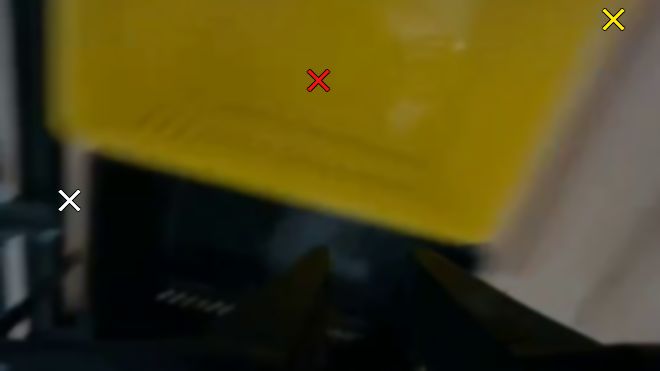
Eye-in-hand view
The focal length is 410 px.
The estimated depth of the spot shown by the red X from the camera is 20.6 centimetres.
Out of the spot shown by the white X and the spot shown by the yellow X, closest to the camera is the spot shown by the yellow X.
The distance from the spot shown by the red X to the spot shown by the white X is 17.1 centimetres.
